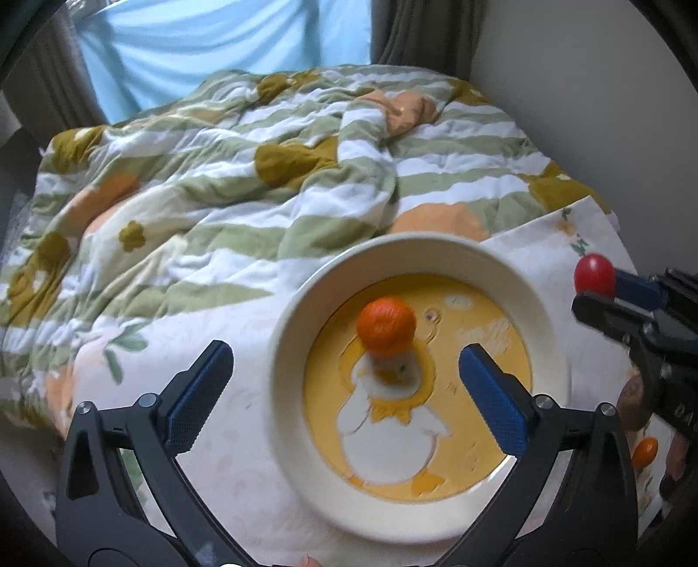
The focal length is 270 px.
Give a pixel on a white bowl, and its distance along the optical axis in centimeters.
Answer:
(306,305), 15.8 centimeters

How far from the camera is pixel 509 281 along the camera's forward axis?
0.169 metres

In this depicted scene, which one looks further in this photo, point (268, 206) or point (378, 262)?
point (268, 206)

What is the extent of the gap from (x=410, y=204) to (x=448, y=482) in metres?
0.428

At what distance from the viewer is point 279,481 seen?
0.128 meters

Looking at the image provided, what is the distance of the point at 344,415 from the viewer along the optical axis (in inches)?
5.81

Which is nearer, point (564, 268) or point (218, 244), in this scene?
point (564, 268)

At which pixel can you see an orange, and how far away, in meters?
(386, 325), 0.147 meters

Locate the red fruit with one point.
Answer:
[593,271]

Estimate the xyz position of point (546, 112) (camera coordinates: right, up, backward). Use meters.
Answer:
(0.681, 0.529, -0.616)

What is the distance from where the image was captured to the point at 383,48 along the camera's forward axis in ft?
2.897

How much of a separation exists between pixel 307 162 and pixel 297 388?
43.0 centimetres

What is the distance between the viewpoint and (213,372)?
0.086 meters

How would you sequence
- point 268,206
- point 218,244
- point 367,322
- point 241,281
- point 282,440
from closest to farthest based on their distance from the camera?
point 282,440
point 367,322
point 241,281
point 218,244
point 268,206

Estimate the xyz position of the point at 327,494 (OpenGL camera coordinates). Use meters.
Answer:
(-0.011, -0.123, -0.106)

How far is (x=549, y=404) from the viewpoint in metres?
0.058

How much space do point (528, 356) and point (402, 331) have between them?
107 millimetres

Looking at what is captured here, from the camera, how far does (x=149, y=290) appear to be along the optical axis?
0.398 m

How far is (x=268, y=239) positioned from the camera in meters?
0.436

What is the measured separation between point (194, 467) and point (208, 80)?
3.708ft
